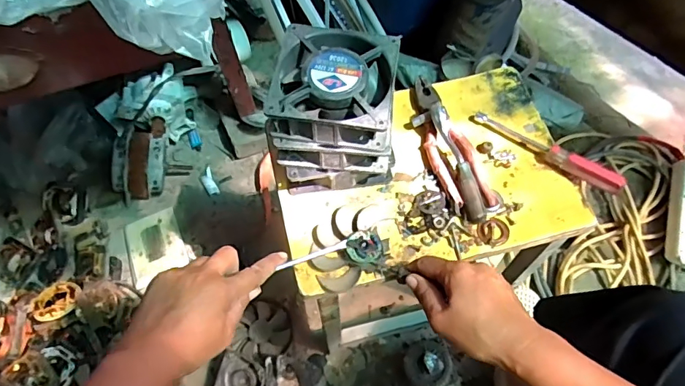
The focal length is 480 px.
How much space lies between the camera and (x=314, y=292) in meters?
0.492

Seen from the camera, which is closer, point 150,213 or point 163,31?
point 163,31

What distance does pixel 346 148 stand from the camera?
0.477 metres

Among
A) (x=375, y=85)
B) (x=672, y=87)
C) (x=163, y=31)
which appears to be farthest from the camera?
(x=672, y=87)

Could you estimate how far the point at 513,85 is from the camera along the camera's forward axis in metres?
0.605

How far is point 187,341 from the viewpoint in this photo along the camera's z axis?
382 mm

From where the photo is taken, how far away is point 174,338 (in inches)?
14.83

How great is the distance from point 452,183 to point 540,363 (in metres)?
0.217

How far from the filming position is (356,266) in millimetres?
488

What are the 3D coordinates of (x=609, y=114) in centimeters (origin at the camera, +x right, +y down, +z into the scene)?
(65.6, -19.3, 117.1)

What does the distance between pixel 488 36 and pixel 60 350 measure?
3.322 ft

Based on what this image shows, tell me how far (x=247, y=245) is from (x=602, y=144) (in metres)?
0.808

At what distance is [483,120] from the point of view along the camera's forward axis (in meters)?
0.582

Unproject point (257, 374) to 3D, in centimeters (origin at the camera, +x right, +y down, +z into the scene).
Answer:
(-14.0, 29.9, 78.5)

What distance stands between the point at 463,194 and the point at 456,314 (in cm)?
15.4

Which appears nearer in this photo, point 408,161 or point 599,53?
point 408,161

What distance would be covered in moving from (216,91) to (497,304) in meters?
0.873

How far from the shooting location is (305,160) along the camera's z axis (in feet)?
1.682

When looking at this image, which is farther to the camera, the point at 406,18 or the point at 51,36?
the point at 406,18

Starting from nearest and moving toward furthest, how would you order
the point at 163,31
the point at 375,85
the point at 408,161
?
the point at 163,31 → the point at 375,85 → the point at 408,161

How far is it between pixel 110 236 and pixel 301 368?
1.628 ft

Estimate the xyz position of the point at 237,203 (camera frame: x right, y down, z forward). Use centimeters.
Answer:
(-22.6, 2.3, 103.0)

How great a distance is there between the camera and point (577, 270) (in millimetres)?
917
